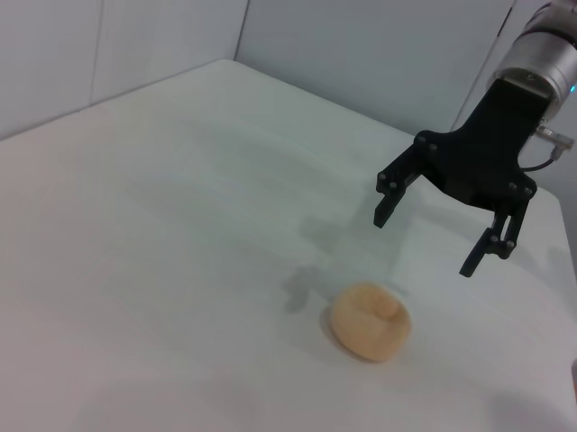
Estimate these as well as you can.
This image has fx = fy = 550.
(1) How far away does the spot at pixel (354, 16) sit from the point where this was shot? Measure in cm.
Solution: 86.0 cm.
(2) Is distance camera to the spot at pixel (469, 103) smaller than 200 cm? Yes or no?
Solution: Yes.
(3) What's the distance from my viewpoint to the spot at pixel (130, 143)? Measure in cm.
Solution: 59.2 cm.
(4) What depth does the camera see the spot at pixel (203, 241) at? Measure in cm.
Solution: 48.3 cm.
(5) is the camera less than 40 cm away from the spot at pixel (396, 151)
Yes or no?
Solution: No.
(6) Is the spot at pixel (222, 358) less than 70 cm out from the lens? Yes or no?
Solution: Yes.
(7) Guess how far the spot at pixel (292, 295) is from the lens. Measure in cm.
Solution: 45.8 cm.
